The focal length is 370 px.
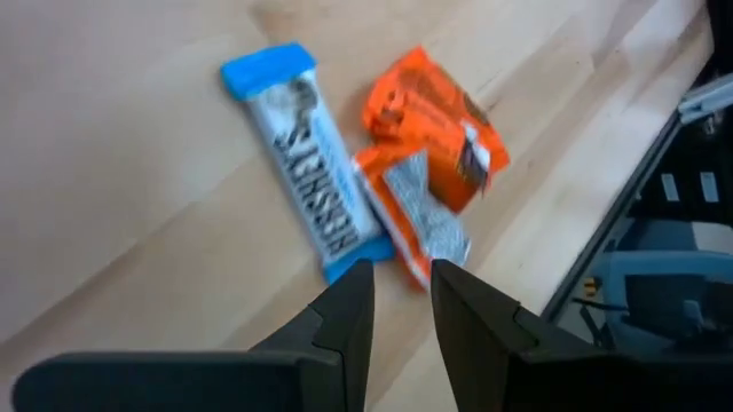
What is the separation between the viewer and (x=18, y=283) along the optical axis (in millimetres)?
104

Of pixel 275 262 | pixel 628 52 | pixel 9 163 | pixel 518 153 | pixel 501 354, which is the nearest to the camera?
pixel 501 354

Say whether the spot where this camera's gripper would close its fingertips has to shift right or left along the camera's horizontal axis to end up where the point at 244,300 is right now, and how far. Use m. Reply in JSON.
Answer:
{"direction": "left", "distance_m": 0.057}

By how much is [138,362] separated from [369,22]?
157 mm

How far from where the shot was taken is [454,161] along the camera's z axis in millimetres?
164

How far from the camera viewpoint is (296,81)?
0.14 m

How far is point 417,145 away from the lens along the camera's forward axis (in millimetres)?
153

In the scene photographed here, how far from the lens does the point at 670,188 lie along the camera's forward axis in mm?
497

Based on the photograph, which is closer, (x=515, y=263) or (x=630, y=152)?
(x=515, y=263)

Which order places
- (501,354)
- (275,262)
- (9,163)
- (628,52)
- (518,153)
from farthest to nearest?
1. (628,52)
2. (518,153)
3. (275,262)
4. (9,163)
5. (501,354)

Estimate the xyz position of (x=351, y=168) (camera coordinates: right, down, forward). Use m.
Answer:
(-0.008, -0.016, 0.149)

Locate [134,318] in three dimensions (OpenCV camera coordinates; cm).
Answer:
(-7.6, 3.6, 11.9)

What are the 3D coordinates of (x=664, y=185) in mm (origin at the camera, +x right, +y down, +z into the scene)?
(403, -32, 501)

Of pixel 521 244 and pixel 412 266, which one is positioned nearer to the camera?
pixel 412 266

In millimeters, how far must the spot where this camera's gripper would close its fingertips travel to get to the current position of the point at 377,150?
59

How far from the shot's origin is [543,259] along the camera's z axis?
0.24 m

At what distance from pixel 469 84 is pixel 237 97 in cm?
12.0

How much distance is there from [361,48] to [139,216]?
0.11 metres

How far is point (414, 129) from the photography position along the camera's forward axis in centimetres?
15.5

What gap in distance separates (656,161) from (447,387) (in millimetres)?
281

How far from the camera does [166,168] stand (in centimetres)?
12.1

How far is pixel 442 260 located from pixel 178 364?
0.08 metres

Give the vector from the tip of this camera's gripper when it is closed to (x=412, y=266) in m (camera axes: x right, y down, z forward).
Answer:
(0.008, 0.005, 0.051)

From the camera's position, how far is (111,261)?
11.5cm

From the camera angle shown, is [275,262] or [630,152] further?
[630,152]

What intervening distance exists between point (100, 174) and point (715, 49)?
539 mm

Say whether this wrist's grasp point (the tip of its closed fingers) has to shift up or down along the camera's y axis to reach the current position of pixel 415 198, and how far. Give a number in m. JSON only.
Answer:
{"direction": "up", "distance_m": 0.024}
